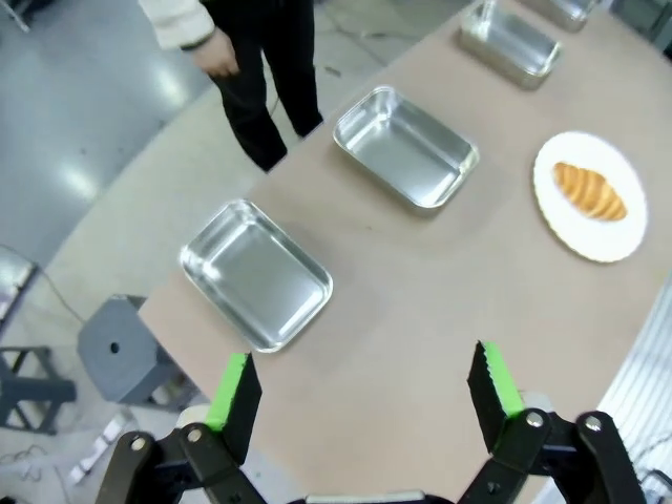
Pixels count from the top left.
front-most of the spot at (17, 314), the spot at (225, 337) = spot at (225, 337)
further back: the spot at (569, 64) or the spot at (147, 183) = spot at (147, 183)
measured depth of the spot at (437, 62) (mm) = 598
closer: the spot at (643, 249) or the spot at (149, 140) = spot at (643, 249)
